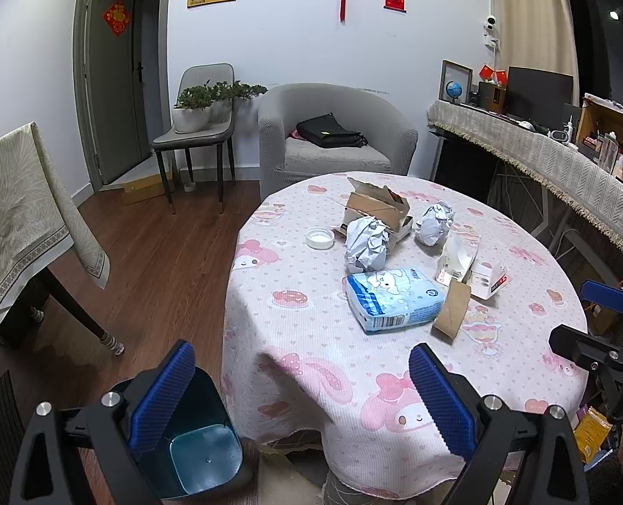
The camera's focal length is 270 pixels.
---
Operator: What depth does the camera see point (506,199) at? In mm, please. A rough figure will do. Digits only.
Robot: 1381
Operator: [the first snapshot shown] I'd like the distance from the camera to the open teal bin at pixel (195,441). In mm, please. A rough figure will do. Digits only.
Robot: 491
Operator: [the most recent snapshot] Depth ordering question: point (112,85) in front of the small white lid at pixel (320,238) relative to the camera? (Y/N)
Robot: N
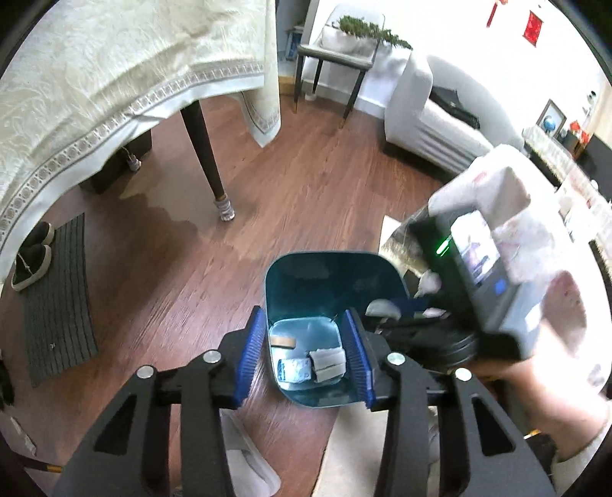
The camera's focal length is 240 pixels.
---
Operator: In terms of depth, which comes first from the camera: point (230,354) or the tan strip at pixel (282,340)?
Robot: point (230,354)
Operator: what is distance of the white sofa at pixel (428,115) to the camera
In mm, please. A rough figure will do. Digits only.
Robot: 838
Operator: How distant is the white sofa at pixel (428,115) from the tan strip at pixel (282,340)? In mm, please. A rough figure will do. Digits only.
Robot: 1101
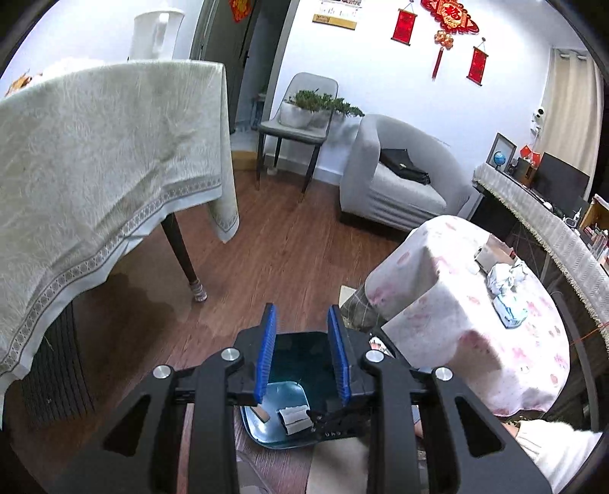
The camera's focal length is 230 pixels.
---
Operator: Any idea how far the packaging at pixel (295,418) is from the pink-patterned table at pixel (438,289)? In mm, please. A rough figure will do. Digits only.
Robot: 477
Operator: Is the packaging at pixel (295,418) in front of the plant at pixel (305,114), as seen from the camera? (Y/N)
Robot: Y
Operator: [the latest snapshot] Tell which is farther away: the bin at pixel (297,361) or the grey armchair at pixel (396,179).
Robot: grey armchair
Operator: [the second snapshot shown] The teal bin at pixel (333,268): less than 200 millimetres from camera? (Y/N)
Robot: N
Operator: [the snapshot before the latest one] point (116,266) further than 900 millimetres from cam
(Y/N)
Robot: N
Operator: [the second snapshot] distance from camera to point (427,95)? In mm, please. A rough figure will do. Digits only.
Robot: 768
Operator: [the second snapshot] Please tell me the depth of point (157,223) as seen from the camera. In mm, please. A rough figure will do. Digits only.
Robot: 648
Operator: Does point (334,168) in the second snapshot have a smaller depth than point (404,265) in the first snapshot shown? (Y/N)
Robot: N
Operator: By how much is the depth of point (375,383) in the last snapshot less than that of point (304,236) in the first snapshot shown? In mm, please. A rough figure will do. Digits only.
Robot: 240
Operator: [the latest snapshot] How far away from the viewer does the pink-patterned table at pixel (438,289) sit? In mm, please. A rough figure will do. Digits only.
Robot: 289
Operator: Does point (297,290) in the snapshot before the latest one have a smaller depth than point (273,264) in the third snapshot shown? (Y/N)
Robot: Y
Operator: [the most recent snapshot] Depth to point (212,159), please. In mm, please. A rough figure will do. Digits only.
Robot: 408
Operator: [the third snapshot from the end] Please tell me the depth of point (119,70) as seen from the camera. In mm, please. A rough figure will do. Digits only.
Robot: 1525
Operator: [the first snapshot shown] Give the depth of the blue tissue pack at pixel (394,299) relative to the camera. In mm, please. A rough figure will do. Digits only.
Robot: 206
